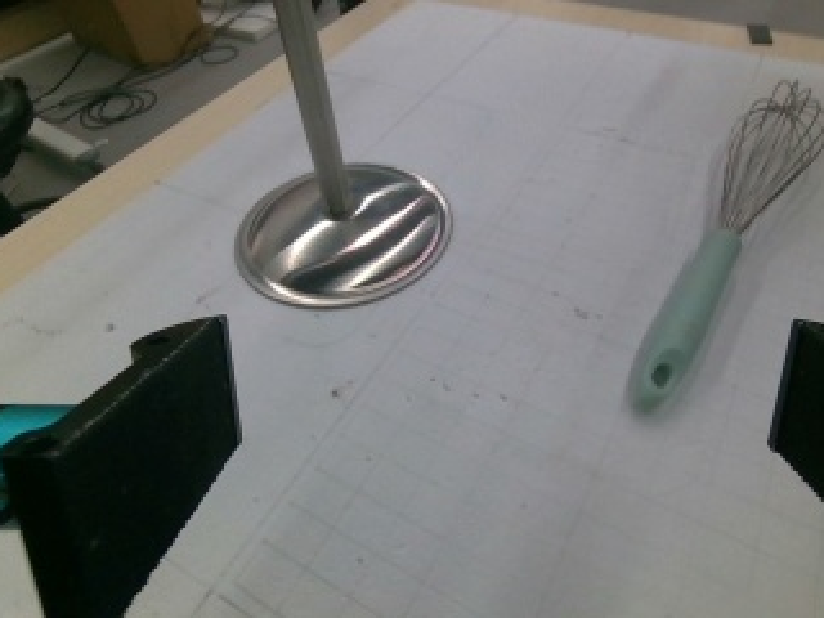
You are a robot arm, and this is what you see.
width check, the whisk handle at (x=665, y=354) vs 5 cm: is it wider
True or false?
false
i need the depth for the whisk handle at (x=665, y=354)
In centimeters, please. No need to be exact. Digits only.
28
